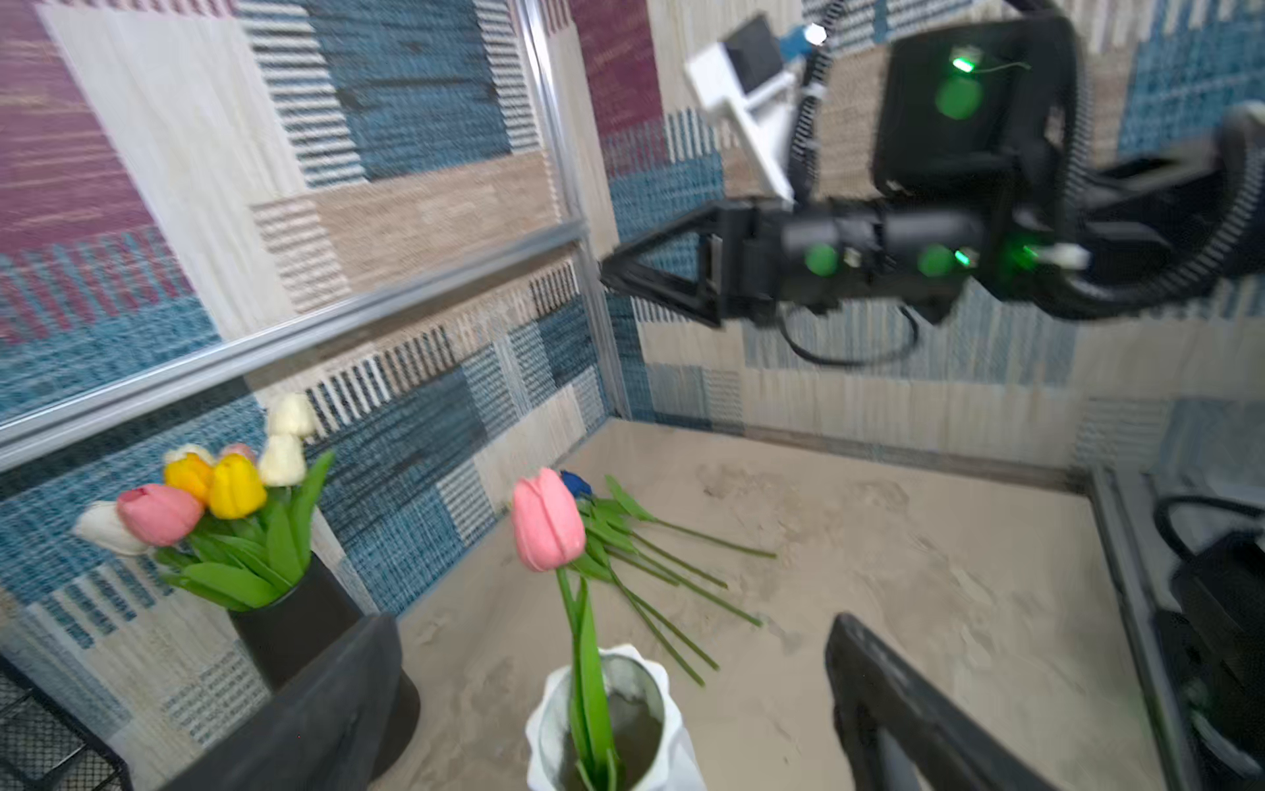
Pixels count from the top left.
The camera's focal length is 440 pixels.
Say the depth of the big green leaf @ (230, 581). 34.1 cm.
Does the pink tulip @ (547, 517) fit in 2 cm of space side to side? No.
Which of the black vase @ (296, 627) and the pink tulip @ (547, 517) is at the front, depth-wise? The pink tulip.
